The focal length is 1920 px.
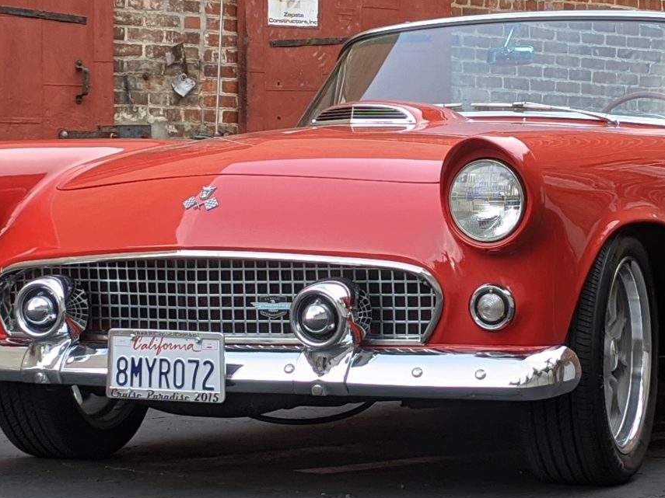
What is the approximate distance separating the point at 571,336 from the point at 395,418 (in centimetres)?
229

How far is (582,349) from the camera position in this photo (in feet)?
16.4

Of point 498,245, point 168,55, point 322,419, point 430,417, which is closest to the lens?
point 498,245

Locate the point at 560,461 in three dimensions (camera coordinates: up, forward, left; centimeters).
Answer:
(-58, 519, -62)

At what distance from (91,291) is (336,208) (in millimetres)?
800

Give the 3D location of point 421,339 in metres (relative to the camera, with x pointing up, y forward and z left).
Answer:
(-0.23, 4.90, -0.23)

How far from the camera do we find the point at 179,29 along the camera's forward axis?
11.0m

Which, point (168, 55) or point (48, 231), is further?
point (168, 55)

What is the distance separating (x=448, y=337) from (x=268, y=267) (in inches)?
20.3

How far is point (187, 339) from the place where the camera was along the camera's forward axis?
198 inches

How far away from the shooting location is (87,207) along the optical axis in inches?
213

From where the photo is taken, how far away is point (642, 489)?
5380 mm

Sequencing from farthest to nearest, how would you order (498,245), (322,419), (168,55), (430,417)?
(168,55), (430,417), (322,419), (498,245)

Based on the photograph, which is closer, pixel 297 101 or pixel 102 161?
pixel 102 161

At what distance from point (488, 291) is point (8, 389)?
69.2 inches

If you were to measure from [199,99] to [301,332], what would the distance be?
638cm

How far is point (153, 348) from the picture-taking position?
5064 mm

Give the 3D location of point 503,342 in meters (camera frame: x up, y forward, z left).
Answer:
(-0.24, 4.87, -0.43)

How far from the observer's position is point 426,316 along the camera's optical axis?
4906mm

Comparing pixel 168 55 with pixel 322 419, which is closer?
pixel 322 419

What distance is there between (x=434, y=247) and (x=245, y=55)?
659 centimetres

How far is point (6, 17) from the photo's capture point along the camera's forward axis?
33.0 ft

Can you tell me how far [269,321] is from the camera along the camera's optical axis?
503 cm
